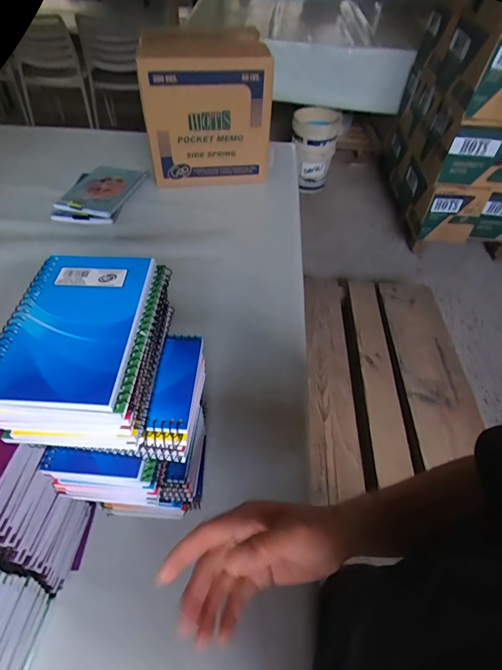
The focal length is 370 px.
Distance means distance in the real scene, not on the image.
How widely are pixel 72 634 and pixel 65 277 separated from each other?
15.79 inches

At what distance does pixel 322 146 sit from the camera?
2.29m

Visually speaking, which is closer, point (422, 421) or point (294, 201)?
point (294, 201)

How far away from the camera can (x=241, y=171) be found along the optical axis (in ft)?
3.30

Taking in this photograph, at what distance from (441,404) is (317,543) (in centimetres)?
126.3

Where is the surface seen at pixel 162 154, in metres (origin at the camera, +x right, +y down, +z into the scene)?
(-0.227, -0.461, 0.948)

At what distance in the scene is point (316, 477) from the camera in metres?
1.13

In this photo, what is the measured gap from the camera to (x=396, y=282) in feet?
5.72

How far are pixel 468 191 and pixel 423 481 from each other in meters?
1.86

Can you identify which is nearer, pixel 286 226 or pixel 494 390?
pixel 286 226

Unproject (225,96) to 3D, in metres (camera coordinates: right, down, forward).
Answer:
(-0.060, -0.553, 0.861)

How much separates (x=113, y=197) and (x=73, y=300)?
78.3 centimetres

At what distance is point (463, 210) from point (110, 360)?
204.4 cm

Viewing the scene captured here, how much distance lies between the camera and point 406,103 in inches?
91.73

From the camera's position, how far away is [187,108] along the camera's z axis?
0.87 m

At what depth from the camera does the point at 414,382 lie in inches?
53.55

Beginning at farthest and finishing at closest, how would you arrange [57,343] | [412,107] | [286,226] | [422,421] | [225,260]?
[412,107] → [422,421] → [286,226] → [225,260] → [57,343]

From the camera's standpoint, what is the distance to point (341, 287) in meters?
1.74

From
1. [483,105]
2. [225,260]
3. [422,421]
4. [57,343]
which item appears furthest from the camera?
[483,105]

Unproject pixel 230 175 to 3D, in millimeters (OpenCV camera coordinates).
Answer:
(-56, -430, 1003)

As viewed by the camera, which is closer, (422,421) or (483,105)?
(422,421)

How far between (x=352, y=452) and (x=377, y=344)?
47.0 cm

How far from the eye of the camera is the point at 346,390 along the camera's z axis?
135.1 cm
